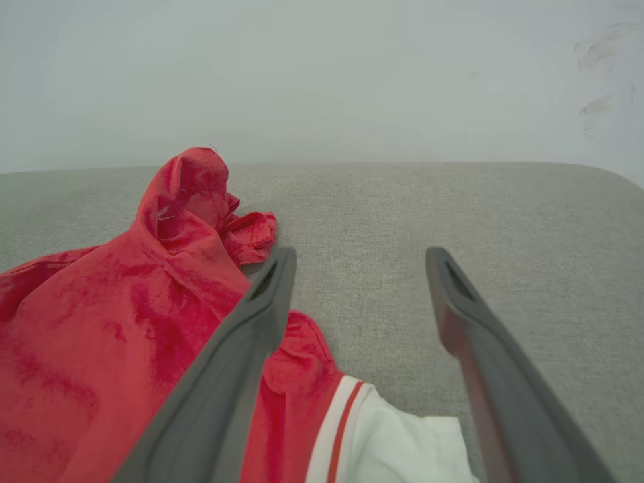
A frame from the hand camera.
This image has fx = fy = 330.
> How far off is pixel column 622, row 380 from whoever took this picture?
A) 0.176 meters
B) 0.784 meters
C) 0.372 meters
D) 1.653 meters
A)
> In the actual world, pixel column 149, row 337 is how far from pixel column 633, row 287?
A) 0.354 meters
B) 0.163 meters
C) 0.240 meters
A)
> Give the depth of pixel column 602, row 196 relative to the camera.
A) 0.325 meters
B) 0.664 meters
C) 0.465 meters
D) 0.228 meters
A)
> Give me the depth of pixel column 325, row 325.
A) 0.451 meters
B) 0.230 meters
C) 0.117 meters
B)
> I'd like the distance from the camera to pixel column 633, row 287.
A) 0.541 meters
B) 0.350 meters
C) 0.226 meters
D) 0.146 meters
C)
